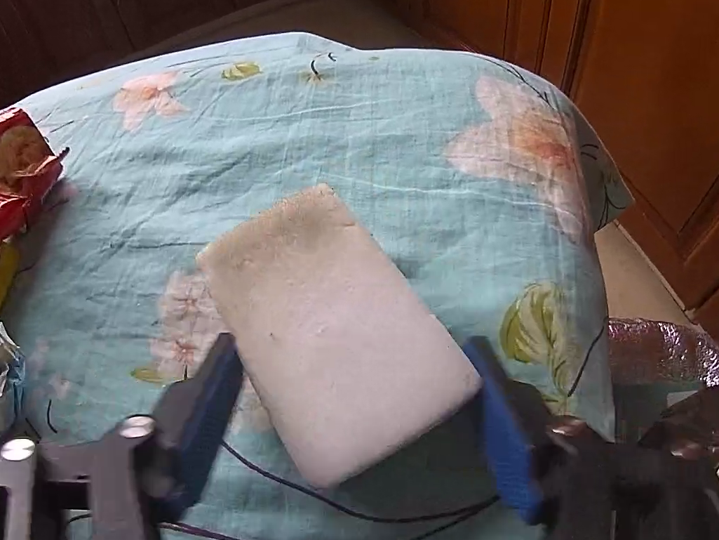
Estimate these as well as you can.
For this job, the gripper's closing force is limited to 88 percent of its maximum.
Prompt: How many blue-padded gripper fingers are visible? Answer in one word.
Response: Two

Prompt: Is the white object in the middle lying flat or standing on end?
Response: Lying flat

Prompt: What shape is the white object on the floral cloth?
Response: Rectangular block

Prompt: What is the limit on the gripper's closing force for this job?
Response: The closing force is limited to 88 percent of its maximum.

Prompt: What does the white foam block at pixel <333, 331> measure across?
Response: Somewhere near 4.7 cm.

